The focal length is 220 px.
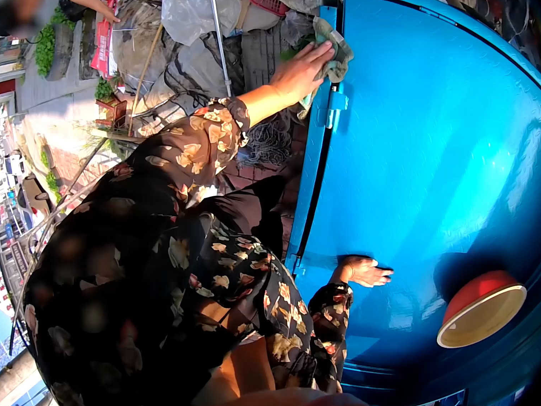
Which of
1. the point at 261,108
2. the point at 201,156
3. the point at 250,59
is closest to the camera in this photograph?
the point at 201,156

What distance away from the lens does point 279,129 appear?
1.091m

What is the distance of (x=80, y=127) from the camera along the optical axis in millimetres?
1327

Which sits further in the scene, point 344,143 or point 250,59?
point 250,59

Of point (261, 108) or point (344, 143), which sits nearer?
point (261, 108)

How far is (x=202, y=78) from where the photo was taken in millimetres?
887

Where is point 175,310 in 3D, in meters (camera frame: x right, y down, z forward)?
(-0.063, 0.074, 0.127)

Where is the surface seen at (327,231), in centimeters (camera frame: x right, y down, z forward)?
(15.5, 7.7, 58.2)

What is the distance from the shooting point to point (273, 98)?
364 mm

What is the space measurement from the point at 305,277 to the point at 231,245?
0.491m

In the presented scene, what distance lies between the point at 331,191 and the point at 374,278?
31.2 centimetres

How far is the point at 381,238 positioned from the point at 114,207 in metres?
0.570

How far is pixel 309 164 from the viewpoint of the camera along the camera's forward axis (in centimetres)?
51.5

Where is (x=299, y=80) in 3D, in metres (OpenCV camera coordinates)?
(0.057, -0.219, 0.350)

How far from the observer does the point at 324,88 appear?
40.6 centimetres

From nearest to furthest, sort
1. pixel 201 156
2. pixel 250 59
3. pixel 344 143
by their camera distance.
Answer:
pixel 201 156, pixel 344 143, pixel 250 59

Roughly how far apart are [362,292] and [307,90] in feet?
2.072

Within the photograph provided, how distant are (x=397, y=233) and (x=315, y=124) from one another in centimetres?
34.2

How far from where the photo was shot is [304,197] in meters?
0.570

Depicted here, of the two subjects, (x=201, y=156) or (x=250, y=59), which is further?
(x=250, y=59)

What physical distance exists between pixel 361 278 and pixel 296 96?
1.726 feet

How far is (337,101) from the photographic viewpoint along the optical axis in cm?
40.0

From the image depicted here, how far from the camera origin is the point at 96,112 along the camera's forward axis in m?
1.327
